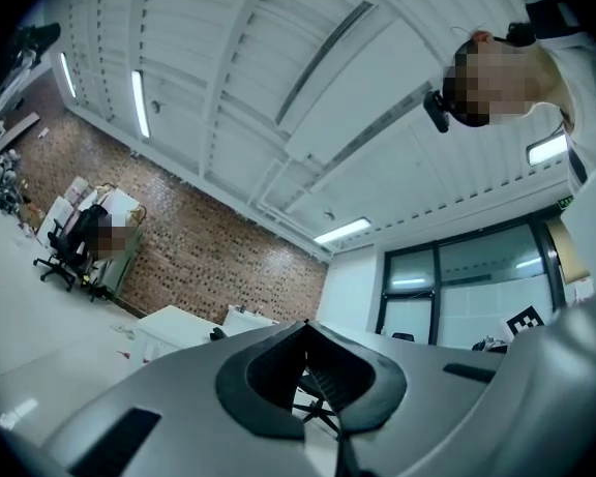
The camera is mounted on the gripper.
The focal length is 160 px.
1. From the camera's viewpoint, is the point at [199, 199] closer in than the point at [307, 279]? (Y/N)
Y
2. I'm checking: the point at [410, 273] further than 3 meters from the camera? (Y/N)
N
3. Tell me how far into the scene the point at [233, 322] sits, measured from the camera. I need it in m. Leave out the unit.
1.97
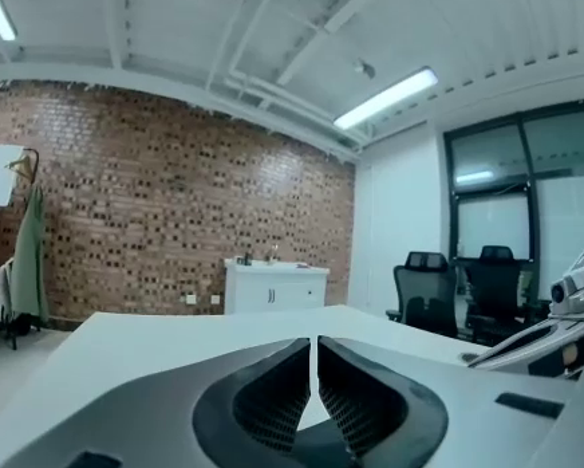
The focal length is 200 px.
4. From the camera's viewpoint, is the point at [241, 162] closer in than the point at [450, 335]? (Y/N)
N
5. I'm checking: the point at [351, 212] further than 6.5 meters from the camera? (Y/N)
N
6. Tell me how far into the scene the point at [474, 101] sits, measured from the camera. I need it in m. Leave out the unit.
1.38
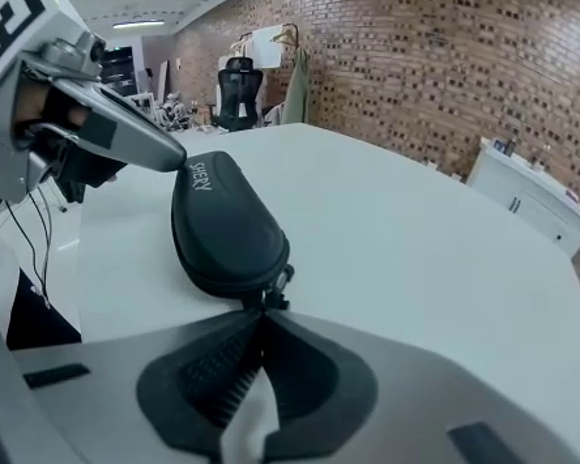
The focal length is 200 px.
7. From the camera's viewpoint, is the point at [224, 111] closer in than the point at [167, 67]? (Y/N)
Y
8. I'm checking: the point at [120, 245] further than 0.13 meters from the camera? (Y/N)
Y
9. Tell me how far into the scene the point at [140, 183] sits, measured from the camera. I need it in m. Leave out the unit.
0.26
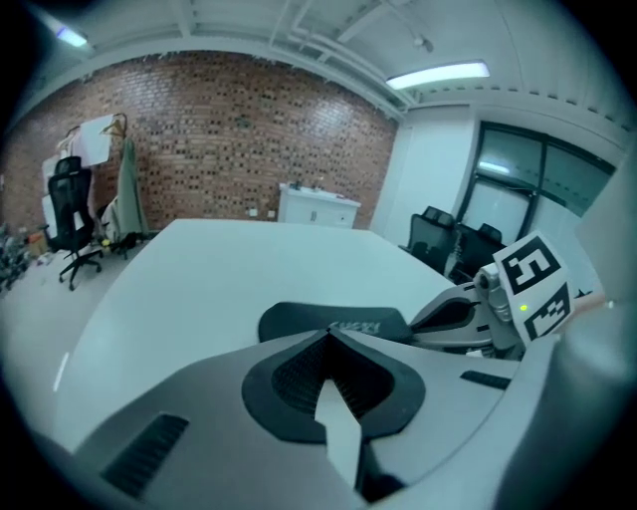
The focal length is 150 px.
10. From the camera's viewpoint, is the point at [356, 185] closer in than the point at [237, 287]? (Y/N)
N
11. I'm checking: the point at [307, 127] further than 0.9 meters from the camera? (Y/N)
Y
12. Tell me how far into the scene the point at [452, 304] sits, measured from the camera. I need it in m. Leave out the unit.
0.14
